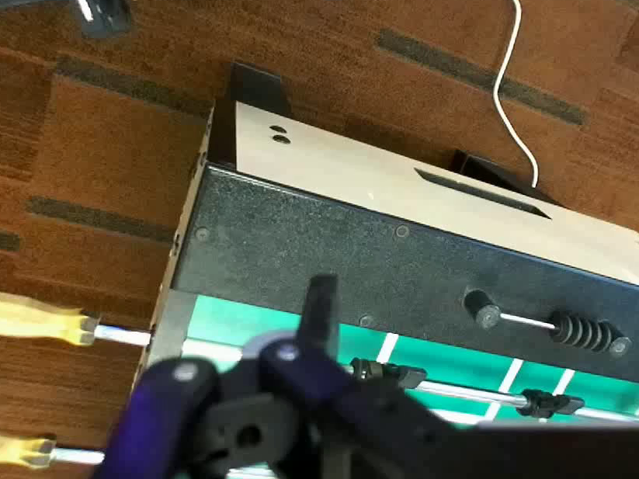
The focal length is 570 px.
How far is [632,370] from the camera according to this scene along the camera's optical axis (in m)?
0.658

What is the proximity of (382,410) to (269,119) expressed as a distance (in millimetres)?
711

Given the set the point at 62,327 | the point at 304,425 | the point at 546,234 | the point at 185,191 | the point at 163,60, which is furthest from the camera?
the point at 185,191

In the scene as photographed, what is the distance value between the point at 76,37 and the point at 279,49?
43.4cm

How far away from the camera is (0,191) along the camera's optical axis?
4.692ft

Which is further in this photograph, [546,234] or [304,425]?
[546,234]

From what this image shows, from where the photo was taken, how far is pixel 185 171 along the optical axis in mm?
1454

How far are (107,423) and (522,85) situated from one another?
1.522 meters

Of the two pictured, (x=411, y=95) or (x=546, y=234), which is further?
(x=411, y=95)

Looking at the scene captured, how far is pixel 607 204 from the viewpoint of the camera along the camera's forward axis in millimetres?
1678

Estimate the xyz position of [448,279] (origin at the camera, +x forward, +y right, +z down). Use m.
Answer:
(0.556, 0.128, 0.039)

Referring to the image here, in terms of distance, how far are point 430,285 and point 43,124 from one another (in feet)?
3.736

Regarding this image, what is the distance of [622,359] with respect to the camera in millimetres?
642

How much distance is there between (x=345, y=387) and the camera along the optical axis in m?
0.097

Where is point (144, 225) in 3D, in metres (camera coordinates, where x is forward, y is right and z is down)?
(1.504, -0.437, -0.036)

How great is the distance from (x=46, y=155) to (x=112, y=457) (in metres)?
1.462

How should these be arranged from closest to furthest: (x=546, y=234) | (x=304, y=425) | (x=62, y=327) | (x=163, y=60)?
1. (x=304, y=425)
2. (x=62, y=327)
3. (x=546, y=234)
4. (x=163, y=60)

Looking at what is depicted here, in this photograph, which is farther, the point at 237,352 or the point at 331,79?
the point at 331,79

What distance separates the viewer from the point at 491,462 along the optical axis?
2.95 inches

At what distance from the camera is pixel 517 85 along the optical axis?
146.5cm

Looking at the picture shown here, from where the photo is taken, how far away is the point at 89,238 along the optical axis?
1504 mm

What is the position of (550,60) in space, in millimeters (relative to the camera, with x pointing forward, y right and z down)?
(1452, 612, -478)

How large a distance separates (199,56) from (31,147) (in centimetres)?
44.0
